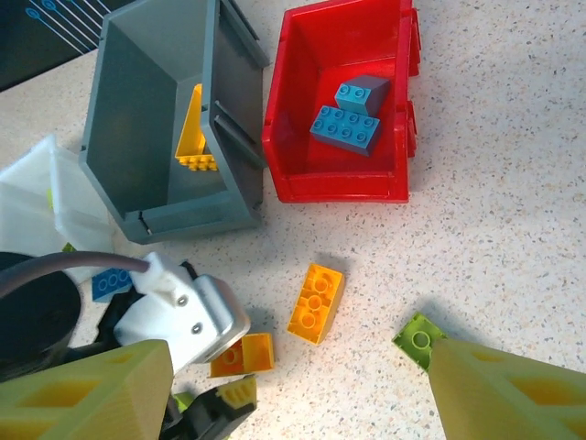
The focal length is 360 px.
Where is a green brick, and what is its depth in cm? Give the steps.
Pixel: (416, 339)
Endpoints: (409, 355), (434, 325)
Apparent size = sqrt((434 - 409)^2 + (355 - 325)^2) = 39 px
Actual size ≈ 3.0 cm
Depth = focal length * actual size / apparent size = 360 * 3.0 / 39 = 27.7 cm
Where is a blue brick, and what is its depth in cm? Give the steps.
Pixel: (342, 128)
Endpoints: (315, 119), (377, 139)
Apparent size = sqrt((377 - 315)^2 + (139 - 119)^2) = 65 px
Actual size ≈ 6.6 cm
Depth = focal length * actual size / apparent size = 360 * 6.6 / 65 = 36.6 cm
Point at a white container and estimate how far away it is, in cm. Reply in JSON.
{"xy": [56, 199], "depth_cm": 40.2}
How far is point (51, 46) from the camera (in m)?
0.61
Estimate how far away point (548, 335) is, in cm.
25.7
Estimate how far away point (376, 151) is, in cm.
34.8
